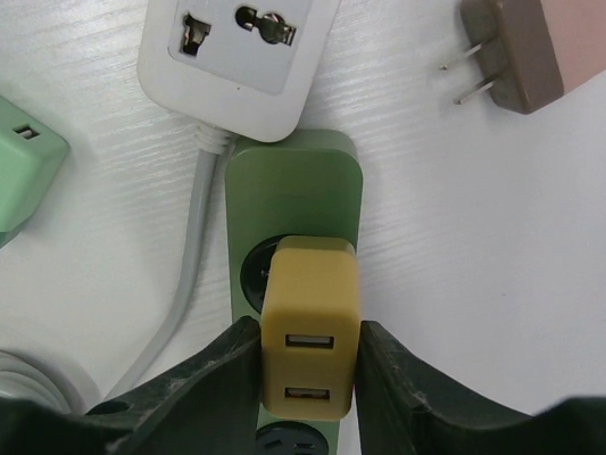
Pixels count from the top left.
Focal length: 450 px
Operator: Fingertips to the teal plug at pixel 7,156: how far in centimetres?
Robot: about 10.8 cm
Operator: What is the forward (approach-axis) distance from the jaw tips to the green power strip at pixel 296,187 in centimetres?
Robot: about 3.1 cm
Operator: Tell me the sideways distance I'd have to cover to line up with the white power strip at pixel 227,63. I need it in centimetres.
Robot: 2.2 cm to the left
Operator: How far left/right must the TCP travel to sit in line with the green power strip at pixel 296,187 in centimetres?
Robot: 0.3 cm to the left
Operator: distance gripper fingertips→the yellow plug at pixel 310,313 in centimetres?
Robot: about 3.5 cm
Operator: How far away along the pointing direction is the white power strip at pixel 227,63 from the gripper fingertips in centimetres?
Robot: about 4.2 cm
